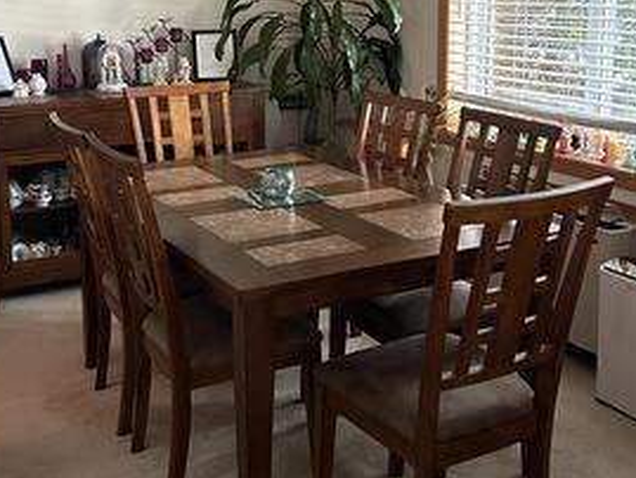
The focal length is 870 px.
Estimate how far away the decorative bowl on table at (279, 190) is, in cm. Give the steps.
Endpoints: (247, 199), (322, 196)
Real span ≈ 23.4 cm
Span in the image = √((322 - 247)² + (199 - 196)²) = 75 px
Distance = focal length × real span / span in the image = 870 × 23.4 / 75 = 271.4 cm
